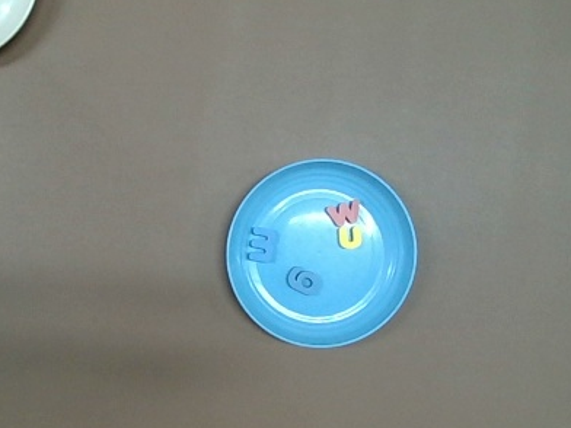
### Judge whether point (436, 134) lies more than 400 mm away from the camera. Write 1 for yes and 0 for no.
1

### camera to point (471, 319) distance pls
Its depth is about 619 mm.

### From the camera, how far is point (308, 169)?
Approximately 600 mm.

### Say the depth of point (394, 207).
Maybe 605 mm.

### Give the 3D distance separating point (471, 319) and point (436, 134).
Just about 201 mm.

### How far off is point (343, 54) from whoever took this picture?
Estimated at 619 mm.

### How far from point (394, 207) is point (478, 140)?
I get 115 mm.

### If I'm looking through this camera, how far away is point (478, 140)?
It's 623 mm away.

